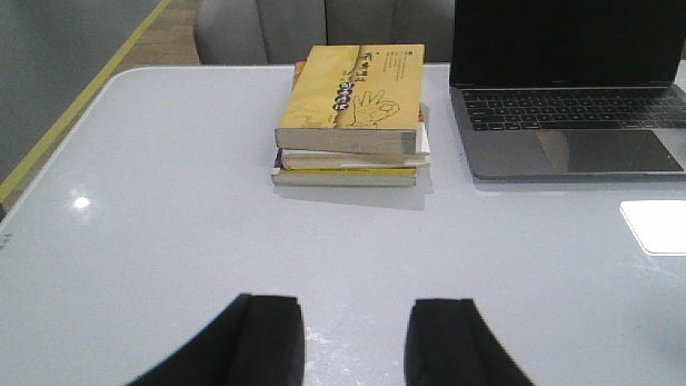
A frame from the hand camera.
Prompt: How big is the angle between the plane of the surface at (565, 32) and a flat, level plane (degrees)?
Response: 82°

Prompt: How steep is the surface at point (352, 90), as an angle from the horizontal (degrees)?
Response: 3°

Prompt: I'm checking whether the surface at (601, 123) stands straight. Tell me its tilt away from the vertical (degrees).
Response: 90°

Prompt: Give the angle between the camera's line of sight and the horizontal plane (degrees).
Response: 37°

